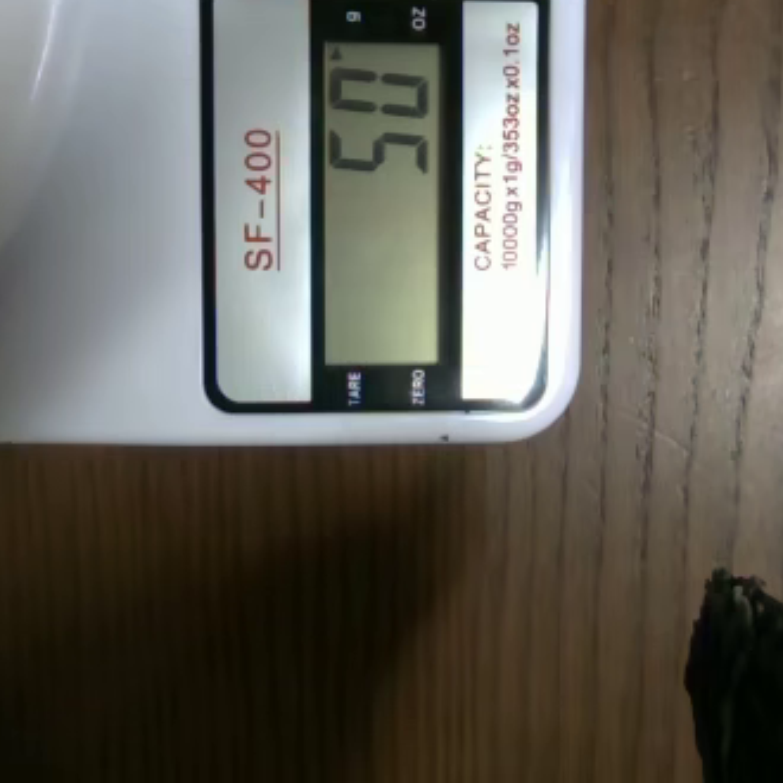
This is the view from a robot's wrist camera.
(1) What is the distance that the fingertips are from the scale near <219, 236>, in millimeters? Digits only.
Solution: 63
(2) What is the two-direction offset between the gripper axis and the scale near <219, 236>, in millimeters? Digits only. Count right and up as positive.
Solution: (-18, 35)
